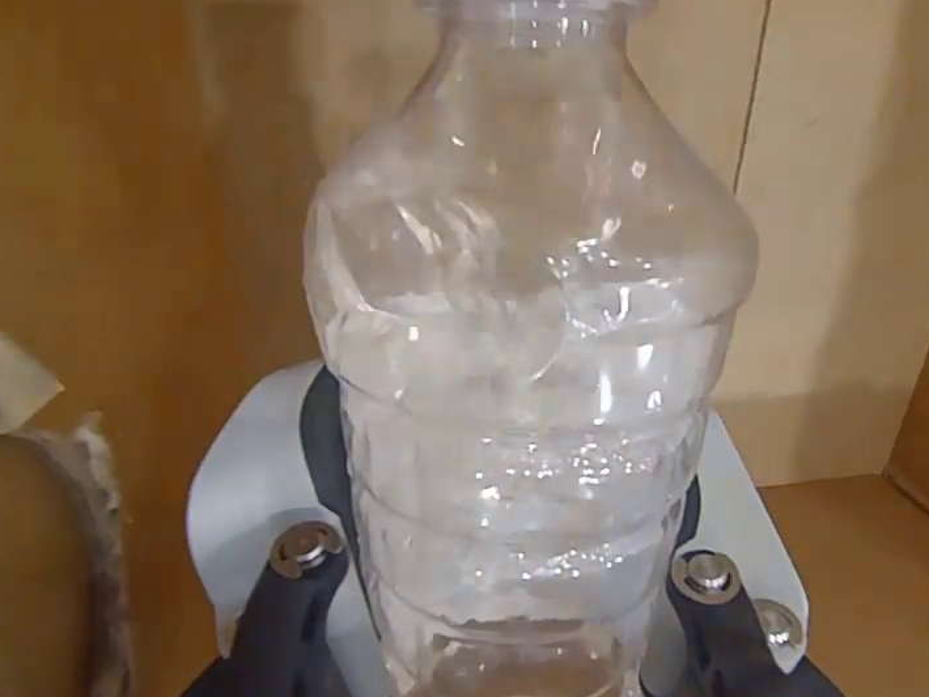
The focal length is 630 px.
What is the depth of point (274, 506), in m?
0.09
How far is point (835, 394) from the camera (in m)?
0.28
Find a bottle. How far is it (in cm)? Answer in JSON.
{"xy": [529, 273], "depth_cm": 7.0}
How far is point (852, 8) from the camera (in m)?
0.21
